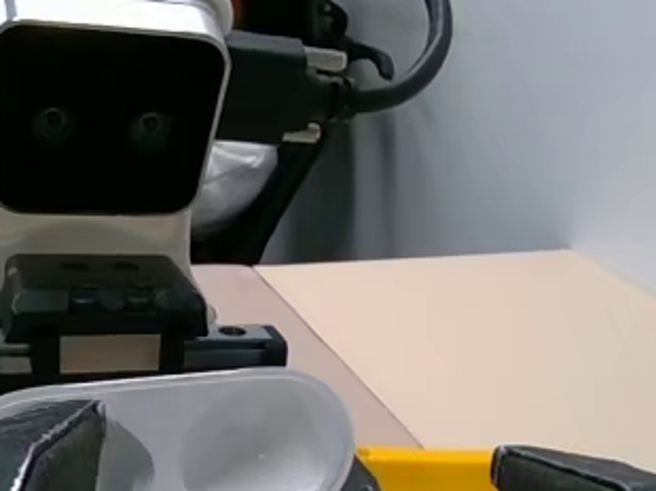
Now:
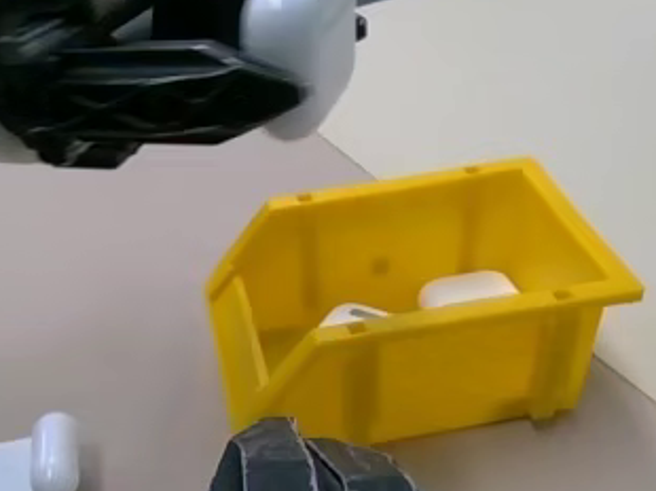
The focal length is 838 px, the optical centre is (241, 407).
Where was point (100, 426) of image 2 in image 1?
out of view
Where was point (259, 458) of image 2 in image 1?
on the gripper
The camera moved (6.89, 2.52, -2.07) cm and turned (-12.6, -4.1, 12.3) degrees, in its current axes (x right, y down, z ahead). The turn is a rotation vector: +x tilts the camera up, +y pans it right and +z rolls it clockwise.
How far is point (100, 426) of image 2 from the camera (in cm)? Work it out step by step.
Same point in image 1: out of view, so can't triangulate
Depth by eye ~ 41.1 cm
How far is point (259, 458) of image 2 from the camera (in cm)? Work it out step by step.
Same point in image 1: it moves with the camera, so can't triangulate
Depth by eye ~ 7.7 cm
